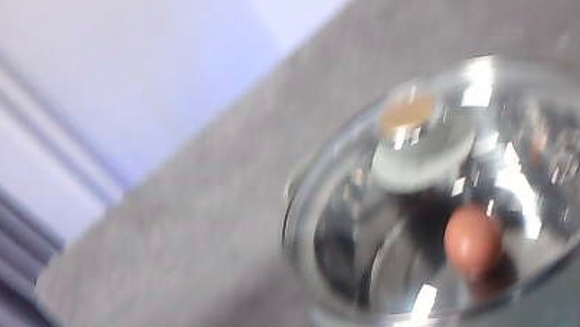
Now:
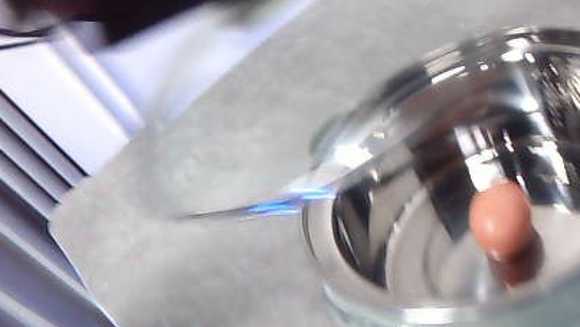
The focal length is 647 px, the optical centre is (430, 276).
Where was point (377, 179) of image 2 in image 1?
[358, 215]
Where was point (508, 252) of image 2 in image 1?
[482, 269]
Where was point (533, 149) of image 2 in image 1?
[500, 182]
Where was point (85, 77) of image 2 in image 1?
[62, 150]
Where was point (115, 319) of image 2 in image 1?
out of view
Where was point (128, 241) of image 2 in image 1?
[116, 298]
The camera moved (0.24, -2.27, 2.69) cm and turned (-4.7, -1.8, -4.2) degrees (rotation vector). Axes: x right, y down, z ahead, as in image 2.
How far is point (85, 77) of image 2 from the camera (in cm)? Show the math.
Match in image 1: (62, 150)
Lens distortion: small
With the camera's turn undone = (62, 150) rotated by (4.7, 1.8, 4.2) degrees = (93, 70)
Shift in x = 93 - 85 = 8 px, too small to triangulate
Estimated depth ≈ 127.7 cm
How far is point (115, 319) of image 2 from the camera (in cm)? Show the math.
Match in image 1: out of view, so can't triangulate
Estimated depth ≈ 63.9 cm
